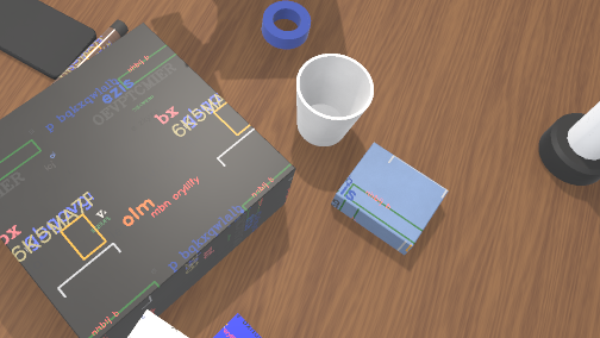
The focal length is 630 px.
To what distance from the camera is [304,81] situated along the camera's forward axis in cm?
63.3

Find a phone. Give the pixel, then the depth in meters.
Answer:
[24,27], 0.673 meters

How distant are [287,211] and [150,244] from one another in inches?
6.48

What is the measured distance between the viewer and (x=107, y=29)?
678mm

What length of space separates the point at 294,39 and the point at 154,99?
0.658 feet

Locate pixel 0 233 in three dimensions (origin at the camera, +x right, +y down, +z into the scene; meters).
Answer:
(-0.245, 0.053, 0.500)

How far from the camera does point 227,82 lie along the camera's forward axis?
68.8 centimetres

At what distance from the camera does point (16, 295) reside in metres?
0.565

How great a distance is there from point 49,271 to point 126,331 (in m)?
0.083

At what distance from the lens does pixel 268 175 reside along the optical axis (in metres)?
0.555

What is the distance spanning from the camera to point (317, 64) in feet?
2.066

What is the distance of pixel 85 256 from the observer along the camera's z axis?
503 mm

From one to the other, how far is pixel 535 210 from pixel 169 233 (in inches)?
14.81

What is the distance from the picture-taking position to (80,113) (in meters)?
0.554

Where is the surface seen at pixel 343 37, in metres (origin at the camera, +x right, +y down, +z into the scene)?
(0.049, -0.152, 0.734)
